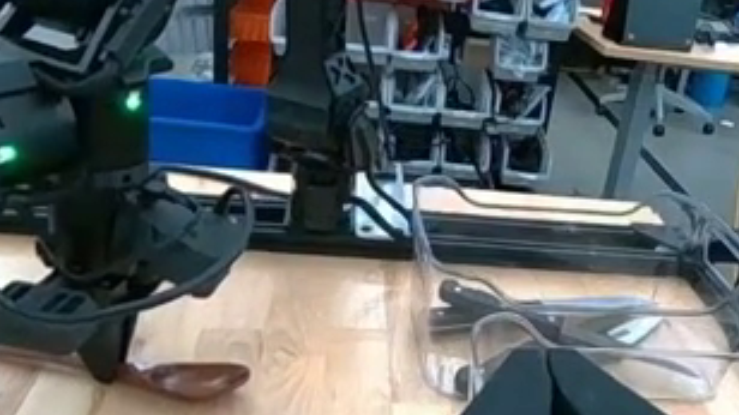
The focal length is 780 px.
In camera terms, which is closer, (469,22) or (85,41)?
(85,41)

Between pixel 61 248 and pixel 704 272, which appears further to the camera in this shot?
pixel 704 272

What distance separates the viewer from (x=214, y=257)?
47.4cm

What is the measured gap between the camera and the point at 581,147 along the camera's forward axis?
140.24 inches

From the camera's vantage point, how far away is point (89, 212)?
17.96 inches

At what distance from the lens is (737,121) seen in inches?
173.49

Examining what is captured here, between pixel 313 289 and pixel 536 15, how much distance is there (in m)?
1.74

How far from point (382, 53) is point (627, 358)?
177.2cm

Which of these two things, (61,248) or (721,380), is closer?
(61,248)

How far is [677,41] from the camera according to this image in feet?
7.26

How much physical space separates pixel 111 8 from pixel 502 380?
0.38 metres

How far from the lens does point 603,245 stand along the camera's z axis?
748 millimetres

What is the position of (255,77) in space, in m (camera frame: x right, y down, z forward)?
(-0.380, -0.441, 2.745)

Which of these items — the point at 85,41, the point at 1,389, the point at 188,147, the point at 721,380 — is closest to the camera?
the point at 85,41

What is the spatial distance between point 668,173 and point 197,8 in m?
2.17

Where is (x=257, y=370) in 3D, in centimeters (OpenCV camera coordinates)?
(-7.7, 11.6, 55.7)

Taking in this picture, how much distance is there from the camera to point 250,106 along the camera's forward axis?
245.4 centimetres

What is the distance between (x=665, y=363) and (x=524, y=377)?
21.46 inches

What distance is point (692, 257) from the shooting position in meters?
0.72

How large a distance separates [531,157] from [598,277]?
175.4 centimetres

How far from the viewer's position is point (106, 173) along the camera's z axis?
0.45 m

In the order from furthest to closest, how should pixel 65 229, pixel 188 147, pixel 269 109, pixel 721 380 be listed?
1. pixel 188 147
2. pixel 269 109
3. pixel 721 380
4. pixel 65 229

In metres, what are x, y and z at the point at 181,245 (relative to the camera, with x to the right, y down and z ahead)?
(-0.110, 0.024, 0.477)
